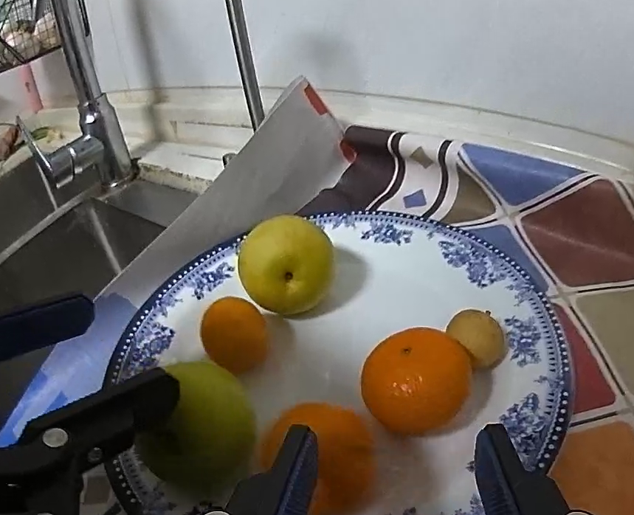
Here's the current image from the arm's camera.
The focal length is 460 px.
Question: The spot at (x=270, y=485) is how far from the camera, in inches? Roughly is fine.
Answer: about 3 in

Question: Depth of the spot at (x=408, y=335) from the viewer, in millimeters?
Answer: about 164 mm

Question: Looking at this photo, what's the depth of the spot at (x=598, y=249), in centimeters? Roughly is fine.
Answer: about 23 cm

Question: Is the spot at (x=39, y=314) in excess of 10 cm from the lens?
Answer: yes

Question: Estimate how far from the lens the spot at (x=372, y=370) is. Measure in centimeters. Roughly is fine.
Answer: about 16 cm

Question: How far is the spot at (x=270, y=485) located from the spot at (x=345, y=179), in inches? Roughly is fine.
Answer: about 10 in

